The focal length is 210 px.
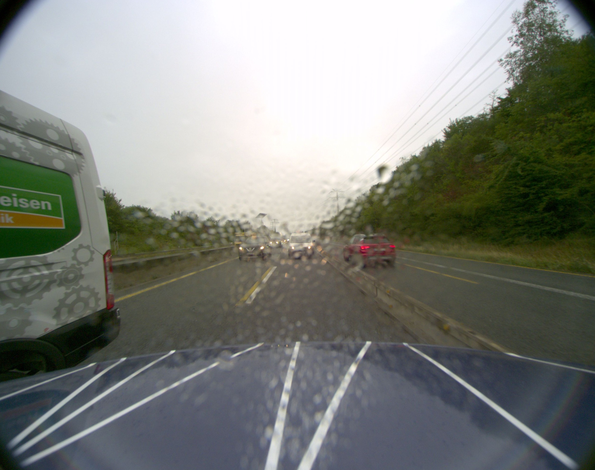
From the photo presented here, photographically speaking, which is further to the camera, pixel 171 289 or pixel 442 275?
pixel 442 275

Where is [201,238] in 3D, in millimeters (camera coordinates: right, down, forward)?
(-27276, 282, 58522)

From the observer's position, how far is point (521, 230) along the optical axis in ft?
37.9

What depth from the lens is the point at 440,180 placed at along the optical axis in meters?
26.4

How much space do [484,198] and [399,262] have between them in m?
12.0

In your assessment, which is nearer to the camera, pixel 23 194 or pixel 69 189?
pixel 23 194

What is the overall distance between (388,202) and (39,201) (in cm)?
3757

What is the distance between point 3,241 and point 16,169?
57 cm

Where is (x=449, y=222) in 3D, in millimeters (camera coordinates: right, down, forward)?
(12141, -1177, 16801)

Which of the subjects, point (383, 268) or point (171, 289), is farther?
point (171, 289)

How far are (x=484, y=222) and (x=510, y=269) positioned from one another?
7.18m

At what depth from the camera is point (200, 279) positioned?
8.73m

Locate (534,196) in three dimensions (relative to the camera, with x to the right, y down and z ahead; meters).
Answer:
(12.67, -2.17, 11.20)

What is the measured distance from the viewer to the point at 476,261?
11.0m

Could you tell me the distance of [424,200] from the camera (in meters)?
25.1

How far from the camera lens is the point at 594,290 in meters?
5.38

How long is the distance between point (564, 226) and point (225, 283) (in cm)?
1636

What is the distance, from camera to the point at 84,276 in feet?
6.60

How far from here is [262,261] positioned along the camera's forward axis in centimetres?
1389

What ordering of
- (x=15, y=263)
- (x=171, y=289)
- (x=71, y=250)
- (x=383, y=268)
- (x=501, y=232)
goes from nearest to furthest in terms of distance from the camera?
(x=15, y=263) → (x=71, y=250) → (x=383, y=268) → (x=171, y=289) → (x=501, y=232)

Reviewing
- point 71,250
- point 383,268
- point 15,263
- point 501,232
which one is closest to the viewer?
point 15,263

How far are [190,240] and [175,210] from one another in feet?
48.4

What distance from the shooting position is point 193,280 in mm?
8546
